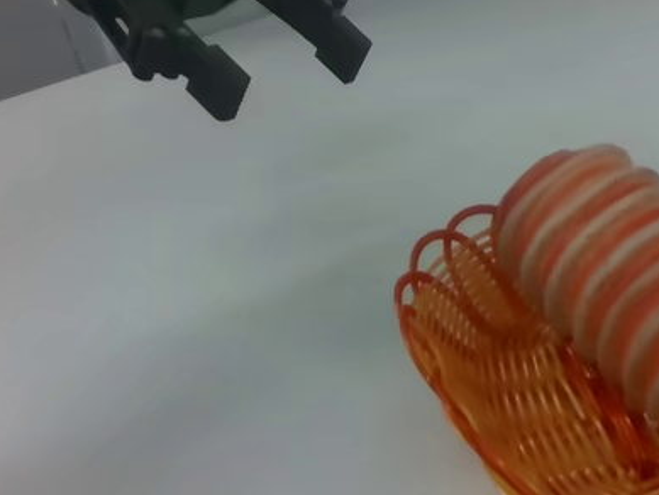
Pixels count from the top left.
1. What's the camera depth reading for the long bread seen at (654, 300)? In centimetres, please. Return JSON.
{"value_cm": 31.4}
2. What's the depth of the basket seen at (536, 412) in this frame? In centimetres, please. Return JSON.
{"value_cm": 34.6}
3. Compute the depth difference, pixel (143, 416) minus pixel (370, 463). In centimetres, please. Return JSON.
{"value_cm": 5.5}
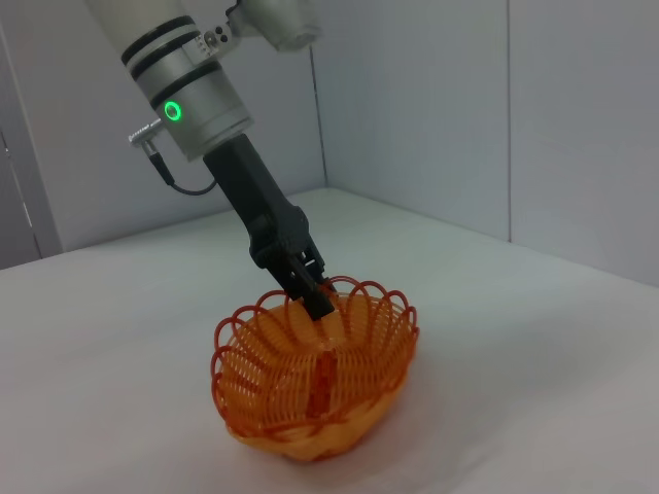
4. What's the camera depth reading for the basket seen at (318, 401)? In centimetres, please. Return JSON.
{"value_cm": 36.2}
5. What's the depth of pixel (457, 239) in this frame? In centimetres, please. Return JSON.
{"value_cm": 66.9}
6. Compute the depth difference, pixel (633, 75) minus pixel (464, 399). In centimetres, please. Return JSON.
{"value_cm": 8.3}
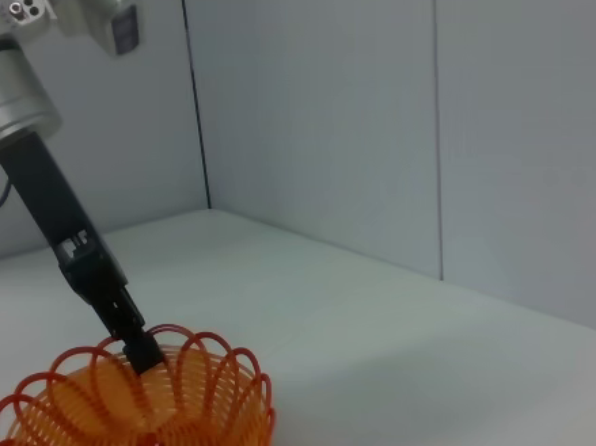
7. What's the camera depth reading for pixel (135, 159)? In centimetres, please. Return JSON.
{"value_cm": 91.7}
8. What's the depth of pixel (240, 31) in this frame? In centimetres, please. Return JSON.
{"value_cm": 82.6}
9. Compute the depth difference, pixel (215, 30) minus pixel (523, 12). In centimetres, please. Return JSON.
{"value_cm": 32.9}
